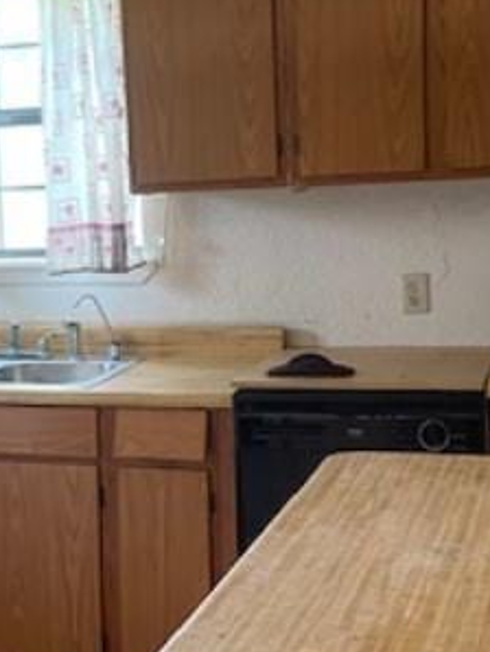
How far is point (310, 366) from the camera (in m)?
3.645
